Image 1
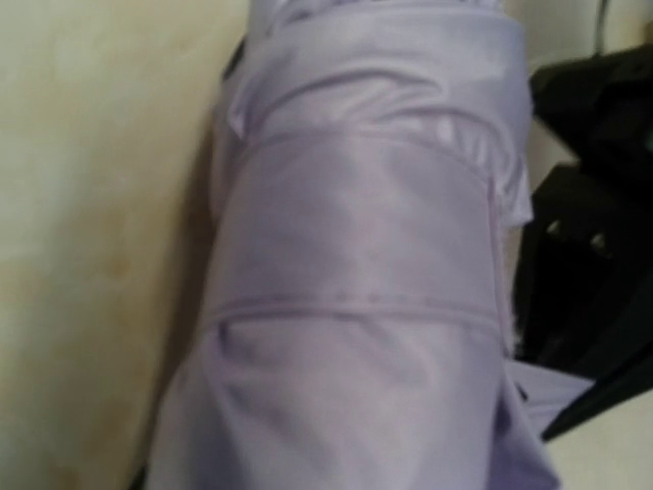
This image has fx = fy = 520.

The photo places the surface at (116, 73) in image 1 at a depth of 12.6 centimeters.
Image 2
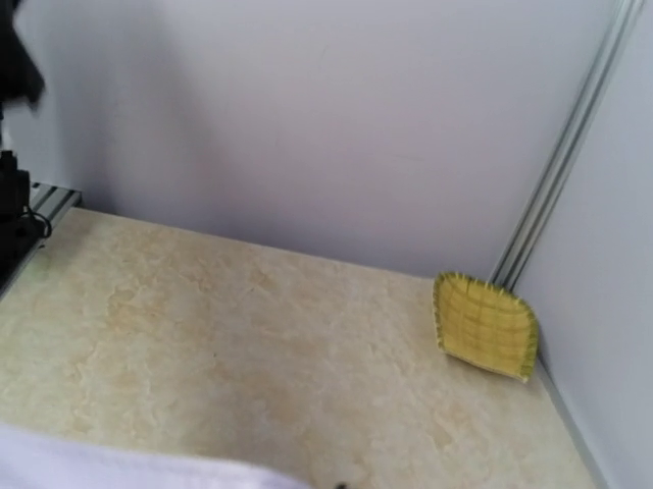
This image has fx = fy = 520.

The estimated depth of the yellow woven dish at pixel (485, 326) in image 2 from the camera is 75.4 centimeters.
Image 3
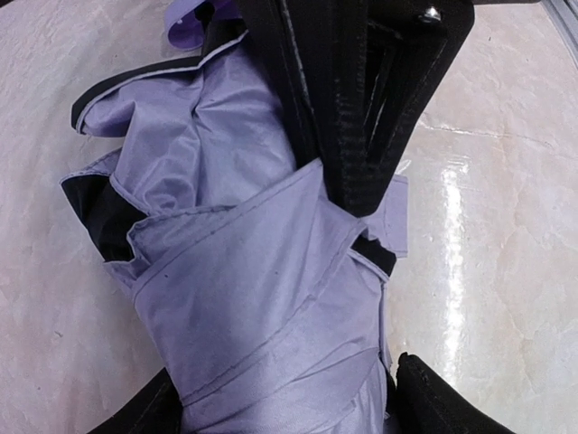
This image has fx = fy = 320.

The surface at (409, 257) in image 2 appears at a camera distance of 89.1 centimeters.
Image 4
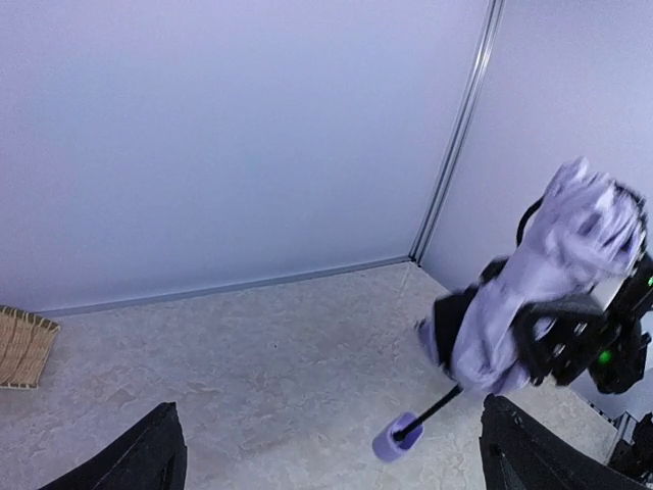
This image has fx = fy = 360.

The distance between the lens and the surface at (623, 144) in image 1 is 10.6 centimeters.
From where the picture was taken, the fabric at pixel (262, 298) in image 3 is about 6.2 centimeters away.
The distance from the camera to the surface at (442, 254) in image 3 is 11.6 centimeters.
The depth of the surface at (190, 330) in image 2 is 58.7 centimeters.
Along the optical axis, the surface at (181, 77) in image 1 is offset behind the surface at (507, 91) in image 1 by 5.3 centimeters.
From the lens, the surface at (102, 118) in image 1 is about 12.3 centimeters away.
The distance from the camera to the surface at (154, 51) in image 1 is 13.3 centimeters.
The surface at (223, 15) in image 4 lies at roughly 46.4 centimeters from the camera.
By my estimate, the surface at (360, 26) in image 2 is 68.8 centimeters from the camera.
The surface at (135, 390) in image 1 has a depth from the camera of 12.3 centimeters.
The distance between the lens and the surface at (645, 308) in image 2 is 58.2 centimeters.
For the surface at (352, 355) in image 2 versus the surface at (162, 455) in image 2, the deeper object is the surface at (352, 355) in image 2.
